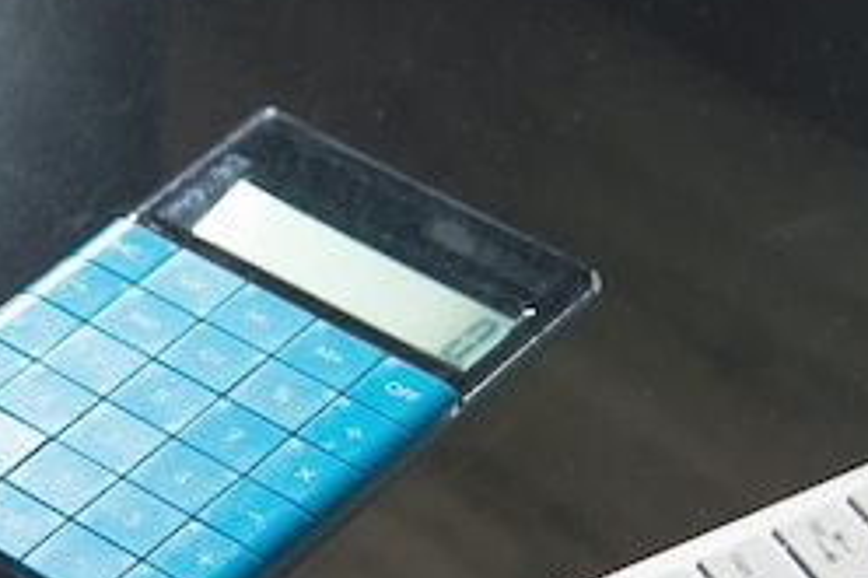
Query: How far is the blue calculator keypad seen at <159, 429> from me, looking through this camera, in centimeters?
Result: 76.2 cm or so.
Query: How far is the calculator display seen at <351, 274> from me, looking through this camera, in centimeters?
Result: Its depth is about 79.4 cm.
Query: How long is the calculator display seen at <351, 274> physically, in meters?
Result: Approximately 0.072 m.
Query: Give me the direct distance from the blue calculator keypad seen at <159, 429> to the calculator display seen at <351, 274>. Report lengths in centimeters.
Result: 6.7 cm or so.
